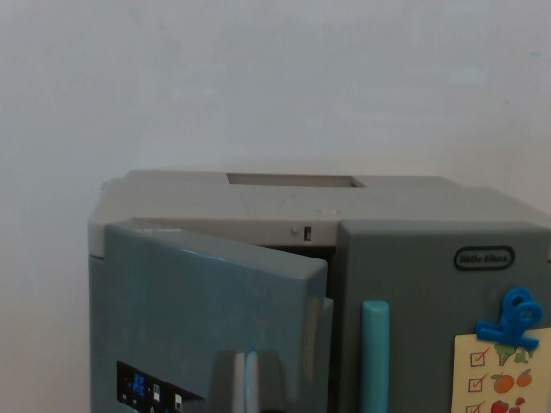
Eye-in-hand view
(1) Tell me the actual length of the logo badge located at 484,258. Use a full sentence.
Solution: At its longest, the logo badge located at 484,258 measures roughly 4.5 centimetres.
(2) Which is further off, the dark display panel located at 144,387 or the grey toy fridge located at 284,205? Use a full sentence.
Solution: Checking the dark display panel located at 144,387 against the grey toy fridge located at 284,205, the farther from the camera turns out to be the grey toy fridge.
(3) Would you say the logo badge located at 484,258 is wider than 3 centimetres? Yes or no?
Solution: No
(4) What is the Euclidean distance between the grey toy fridge located at 284,205 and the paper checklist located at 503,375? Use a full sentence.
Solution: The distance separating the grey toy fridge located at 284,205 and the paper checklist located at 503,375 is roughly 20.8 centimetres.
(5) how far apart the blue clip located at 511,318 and the dark display panel located at 144,387
Use a full sentence.
Solution: From the blue clip located at 511,318 to the dark display panel located at 144,387 it is 26.4 centimetres.
